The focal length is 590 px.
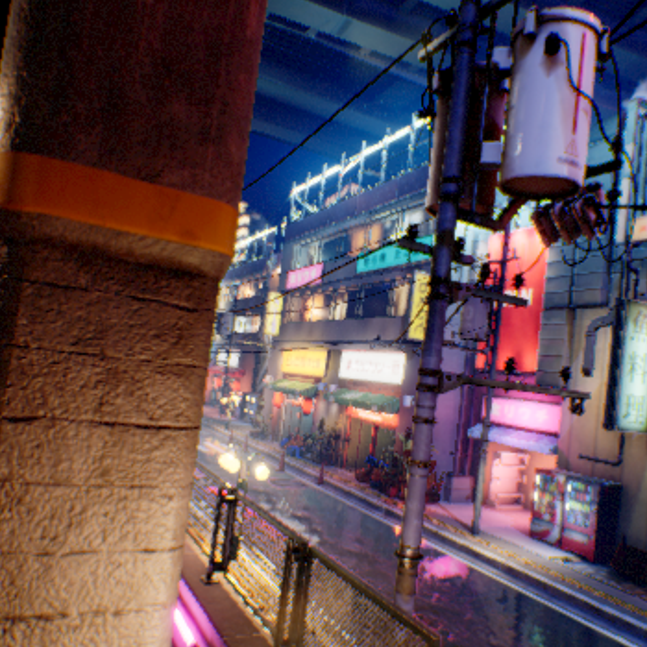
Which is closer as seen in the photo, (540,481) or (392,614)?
(392,614)

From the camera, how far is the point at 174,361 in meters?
3.93

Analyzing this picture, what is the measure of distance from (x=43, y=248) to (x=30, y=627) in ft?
7.36

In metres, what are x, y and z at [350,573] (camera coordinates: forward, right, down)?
(5.34, 0.25, 2.30)

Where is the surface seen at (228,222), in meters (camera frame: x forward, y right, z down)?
(4.04, -0.63, -0.67)

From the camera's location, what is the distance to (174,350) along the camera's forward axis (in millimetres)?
3933

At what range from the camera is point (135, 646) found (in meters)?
3.77

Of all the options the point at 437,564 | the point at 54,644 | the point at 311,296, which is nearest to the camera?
the point at 54,644

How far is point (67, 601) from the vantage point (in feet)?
11.8

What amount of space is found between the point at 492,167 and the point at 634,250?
1220 centimetres

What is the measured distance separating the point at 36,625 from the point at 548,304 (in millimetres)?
17606

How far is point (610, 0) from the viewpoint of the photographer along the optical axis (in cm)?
3010

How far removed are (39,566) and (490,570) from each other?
42.5 feet

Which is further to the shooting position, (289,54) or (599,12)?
(289,54)

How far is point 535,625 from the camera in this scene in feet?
35.9

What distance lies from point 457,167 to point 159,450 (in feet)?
13.3

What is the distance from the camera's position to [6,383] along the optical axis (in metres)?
3.51

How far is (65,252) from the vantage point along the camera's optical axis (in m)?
3.67

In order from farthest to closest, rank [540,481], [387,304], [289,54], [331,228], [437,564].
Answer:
[289,54] > [331,228] > [387,304] > [540,481] > [437,564]

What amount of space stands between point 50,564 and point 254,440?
29.5 m

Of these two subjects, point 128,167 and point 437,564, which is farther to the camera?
point 437,564

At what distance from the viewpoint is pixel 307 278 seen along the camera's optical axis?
106 feet

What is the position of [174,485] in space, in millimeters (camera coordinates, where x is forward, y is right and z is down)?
(3914, -973, 1073)
